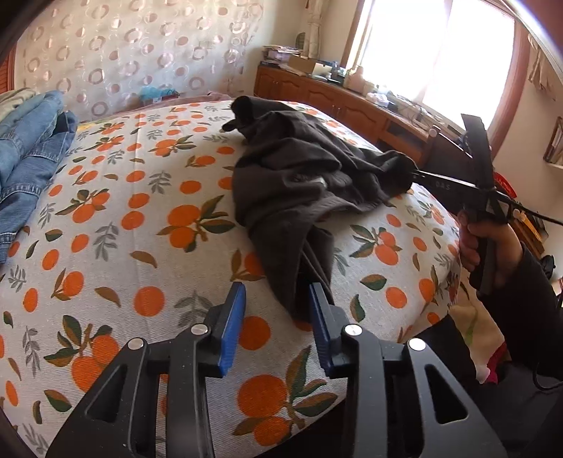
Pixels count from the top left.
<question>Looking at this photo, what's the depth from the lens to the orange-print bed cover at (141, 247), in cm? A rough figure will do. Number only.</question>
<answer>13</answer>
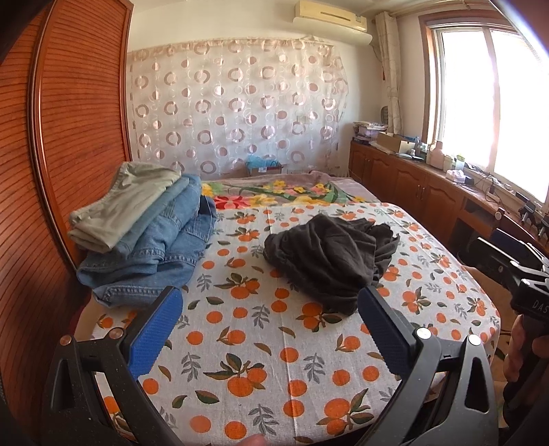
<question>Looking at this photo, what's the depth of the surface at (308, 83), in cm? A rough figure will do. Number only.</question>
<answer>172</answer>
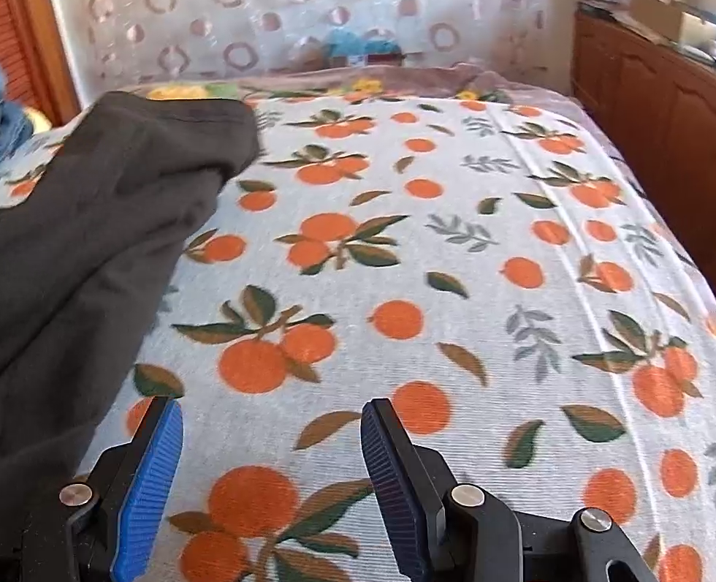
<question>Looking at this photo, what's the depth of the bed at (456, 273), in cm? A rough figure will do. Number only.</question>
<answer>19</answer>
